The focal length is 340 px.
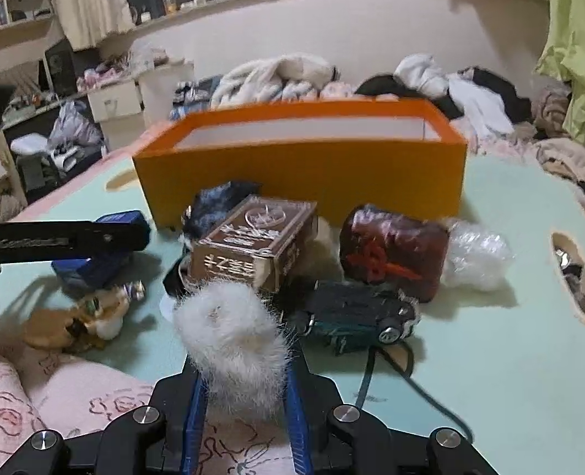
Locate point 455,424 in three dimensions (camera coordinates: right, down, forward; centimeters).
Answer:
(7.1, 7.4, 11.3)

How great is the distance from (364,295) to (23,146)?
6.406 feet

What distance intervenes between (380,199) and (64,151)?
1689mm

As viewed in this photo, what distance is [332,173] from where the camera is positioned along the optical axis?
0.21 metres

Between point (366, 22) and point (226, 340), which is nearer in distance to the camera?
point (226, 340)

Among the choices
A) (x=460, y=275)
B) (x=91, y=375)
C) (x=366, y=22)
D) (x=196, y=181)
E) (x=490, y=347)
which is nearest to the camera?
(x=91, y=375)

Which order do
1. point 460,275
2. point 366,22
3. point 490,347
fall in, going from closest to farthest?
1. point 490,347
2. point 460,275
3. point 366,22

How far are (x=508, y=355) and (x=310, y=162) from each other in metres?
0.16

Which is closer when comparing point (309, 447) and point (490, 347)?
point (309, 447)

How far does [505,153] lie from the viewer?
78.7 cm

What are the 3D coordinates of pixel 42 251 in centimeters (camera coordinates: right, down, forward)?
(-11.4, 0.4, 12.5)

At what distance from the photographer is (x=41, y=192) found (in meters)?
1.39

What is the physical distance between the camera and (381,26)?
117.2cm

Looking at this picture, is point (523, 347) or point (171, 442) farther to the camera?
point (523, 347)

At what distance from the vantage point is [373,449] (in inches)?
2.53

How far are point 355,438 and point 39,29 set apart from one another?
9.263ft

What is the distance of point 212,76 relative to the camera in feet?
5.09

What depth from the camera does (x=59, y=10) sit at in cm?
136.6

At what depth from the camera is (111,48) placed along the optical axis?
1651mm

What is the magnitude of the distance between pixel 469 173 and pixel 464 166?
13.2 cm

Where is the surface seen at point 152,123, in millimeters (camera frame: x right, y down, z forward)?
(-639, -550, 1432)

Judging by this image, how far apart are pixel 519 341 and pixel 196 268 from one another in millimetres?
169

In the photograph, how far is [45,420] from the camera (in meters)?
0.09
